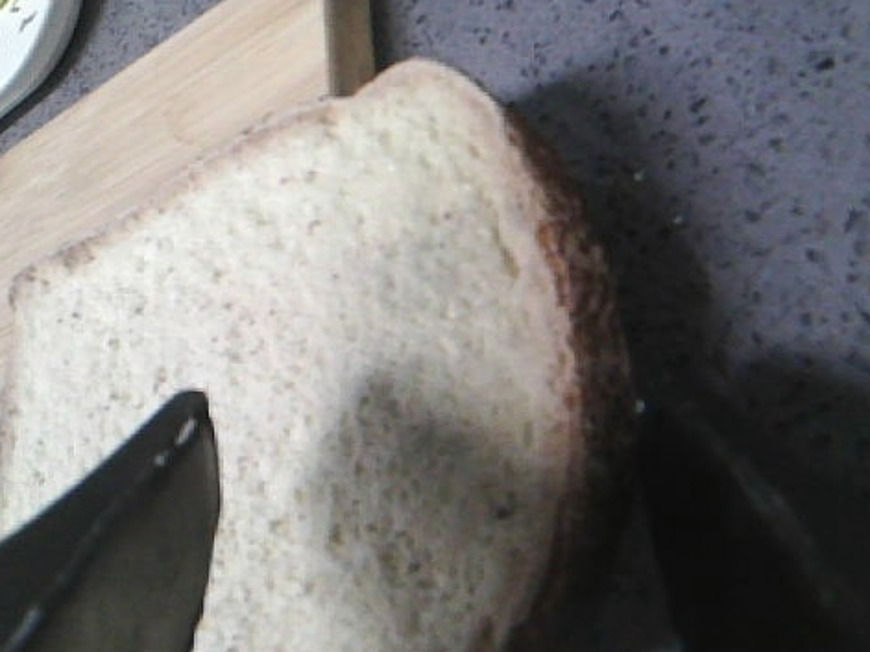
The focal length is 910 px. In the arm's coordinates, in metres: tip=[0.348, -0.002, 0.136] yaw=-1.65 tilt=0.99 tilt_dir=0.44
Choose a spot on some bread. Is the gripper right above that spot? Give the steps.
Bread: at (377, 283)
Where the gripper would land: (471, 455)
Gap right in the picture ≈ -0.016 m
Gap up in the picture ≈ 0.028 m
Picture right, in the arm's axes = (cos(yaw), sin(yaw)) = (cos(-1.65), sin(-1.65)) = (-0.079, -0.997)
Picture up, in the arm's axes = (-sin(yaw), cos(yaw)) = (0.997, -0.079)
Move = gap right · picture right + gap up · picture up = -0.016 · (-0.079, -0.997) + 0.028 · (0.997, -0.079) = (0.029, 0.014) m
New position = tip + move = (0.348, -0.002) + (0.029, 0.014) = (0.377, 0.012) m
Distance to move = √(0.029² + 0.014²) = 0.032 m
Lined up (within 0.02 m)? 0.032 ≥ 0.02, so no
